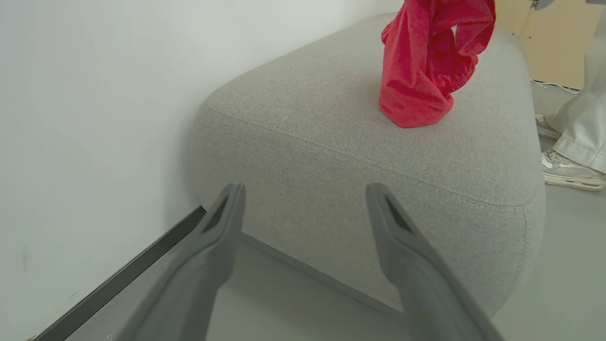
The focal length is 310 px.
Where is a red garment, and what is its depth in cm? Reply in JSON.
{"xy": [436, 51], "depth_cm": 37.6}
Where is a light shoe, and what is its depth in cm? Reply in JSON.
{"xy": [574, 170], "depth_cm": 86.8}
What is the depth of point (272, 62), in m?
0.628
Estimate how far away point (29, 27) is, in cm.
31.5
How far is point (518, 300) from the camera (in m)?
0.588
